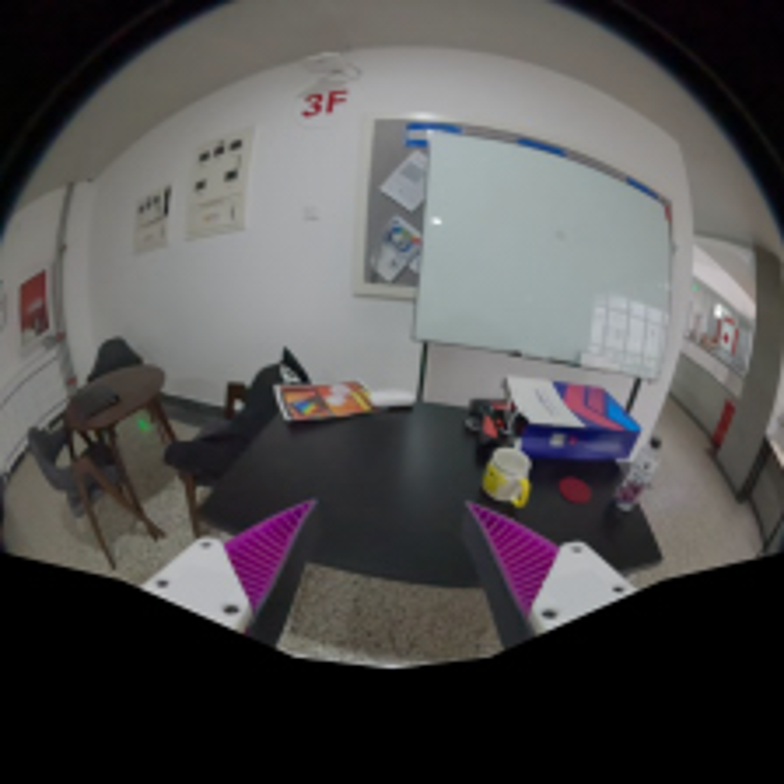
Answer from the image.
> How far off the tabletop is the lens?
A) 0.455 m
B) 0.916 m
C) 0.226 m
A
